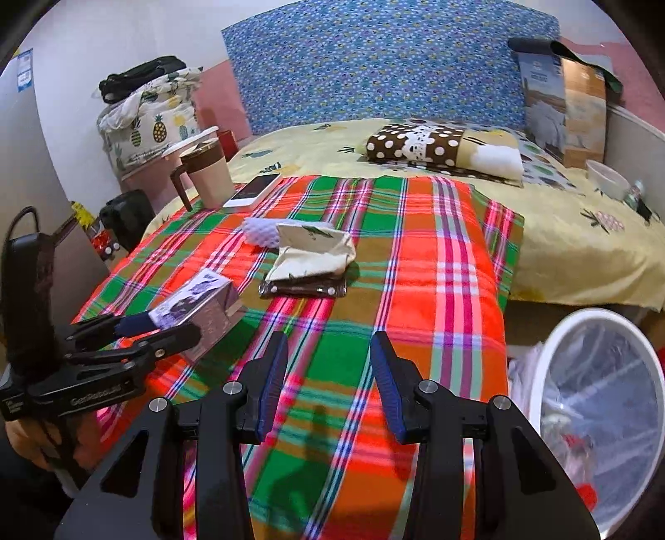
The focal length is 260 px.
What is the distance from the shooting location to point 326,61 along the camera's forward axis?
101.9cm

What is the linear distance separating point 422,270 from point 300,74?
142.6 centimetres

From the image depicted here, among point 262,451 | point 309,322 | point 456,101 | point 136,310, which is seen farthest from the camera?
point 456,101

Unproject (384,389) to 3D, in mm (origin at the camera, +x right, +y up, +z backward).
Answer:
(23, -44, -92)

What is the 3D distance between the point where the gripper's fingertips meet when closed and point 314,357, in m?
0.084

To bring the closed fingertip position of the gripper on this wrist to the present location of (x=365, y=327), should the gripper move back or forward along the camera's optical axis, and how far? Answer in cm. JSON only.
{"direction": "forward", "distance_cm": 8.9}

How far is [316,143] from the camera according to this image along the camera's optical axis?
1012 mm

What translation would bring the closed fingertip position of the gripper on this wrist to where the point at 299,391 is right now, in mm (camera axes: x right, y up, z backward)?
(-21, -53, -56)

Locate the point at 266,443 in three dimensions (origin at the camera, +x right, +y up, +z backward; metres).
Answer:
(-0.042, -0.121, -0.154)

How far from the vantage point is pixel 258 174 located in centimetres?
83.9

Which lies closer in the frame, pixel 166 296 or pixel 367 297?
pixel 367 297

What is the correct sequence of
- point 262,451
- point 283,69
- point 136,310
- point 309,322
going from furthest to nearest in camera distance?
point 283,69, point 136,310, point 309,322, point 262,451

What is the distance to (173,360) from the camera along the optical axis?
0.727 feet

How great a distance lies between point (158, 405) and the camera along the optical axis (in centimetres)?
6.3

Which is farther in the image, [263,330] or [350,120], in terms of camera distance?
[350,120]

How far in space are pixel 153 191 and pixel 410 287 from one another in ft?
4.302

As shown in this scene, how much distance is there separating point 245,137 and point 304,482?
174.6 cm

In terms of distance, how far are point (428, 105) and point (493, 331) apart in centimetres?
133.4

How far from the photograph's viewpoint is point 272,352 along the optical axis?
10.2 cm

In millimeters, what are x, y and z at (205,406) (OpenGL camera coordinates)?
(-37, -41, -66)

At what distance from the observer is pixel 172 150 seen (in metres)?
0.897

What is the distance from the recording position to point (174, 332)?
0.153 metres

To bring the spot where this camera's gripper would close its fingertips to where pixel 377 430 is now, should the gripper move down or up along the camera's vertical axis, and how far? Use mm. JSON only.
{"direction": "down", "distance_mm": 70}

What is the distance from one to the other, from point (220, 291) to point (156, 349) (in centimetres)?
7.0

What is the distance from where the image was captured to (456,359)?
0.580 ft

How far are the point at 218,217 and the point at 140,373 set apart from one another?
377 mm
